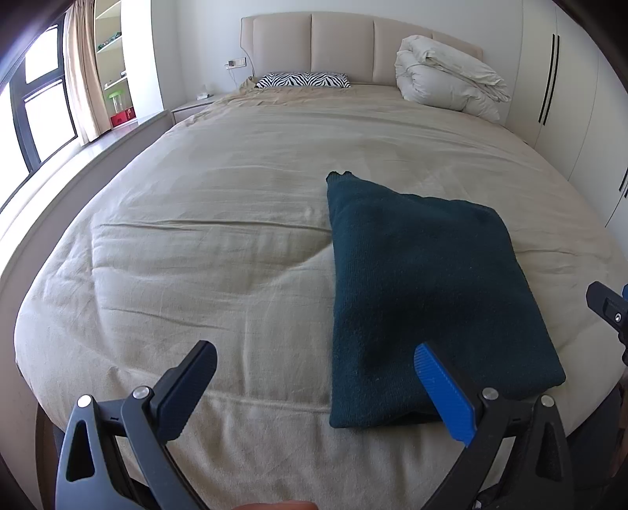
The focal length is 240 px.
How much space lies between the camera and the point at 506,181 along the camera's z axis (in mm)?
425

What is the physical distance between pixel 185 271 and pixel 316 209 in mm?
181

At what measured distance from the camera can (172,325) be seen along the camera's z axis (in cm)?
19.7

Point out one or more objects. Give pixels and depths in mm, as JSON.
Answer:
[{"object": "dark green garment", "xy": [427, 297], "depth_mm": 169}, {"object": "bed", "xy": [219, 251], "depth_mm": 259}]

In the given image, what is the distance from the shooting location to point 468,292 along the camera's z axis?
0.172m

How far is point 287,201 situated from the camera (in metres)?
0.319

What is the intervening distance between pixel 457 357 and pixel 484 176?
48.1 centimetres

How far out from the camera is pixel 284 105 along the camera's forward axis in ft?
2.640

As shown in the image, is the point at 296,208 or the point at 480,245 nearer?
the point at 480,245

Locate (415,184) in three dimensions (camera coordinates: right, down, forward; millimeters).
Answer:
(171, -146, 363)

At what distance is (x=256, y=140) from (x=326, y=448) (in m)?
0.574

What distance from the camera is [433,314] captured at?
0.535 ft

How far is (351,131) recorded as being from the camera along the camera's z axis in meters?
0.539

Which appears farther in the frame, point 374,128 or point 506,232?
point 374,128

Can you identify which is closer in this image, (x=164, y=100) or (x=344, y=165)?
(x=344, y=165)

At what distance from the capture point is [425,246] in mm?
201

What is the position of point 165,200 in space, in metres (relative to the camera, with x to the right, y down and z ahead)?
(-0.246, -0.115, 0.329)

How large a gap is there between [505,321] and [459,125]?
0.969 meters
